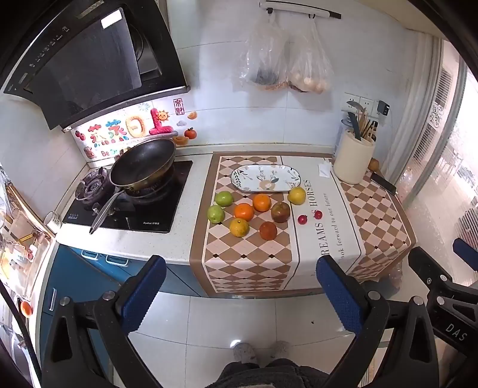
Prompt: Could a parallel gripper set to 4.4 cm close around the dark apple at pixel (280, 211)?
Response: no

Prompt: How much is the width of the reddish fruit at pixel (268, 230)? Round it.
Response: around 6 cm

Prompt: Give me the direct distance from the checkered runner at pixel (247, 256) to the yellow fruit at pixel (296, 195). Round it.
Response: around 27 cm

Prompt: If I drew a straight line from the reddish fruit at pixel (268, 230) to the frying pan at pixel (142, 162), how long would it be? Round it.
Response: around 63 cm

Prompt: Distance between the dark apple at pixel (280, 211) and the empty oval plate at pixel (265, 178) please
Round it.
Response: around 21 cm

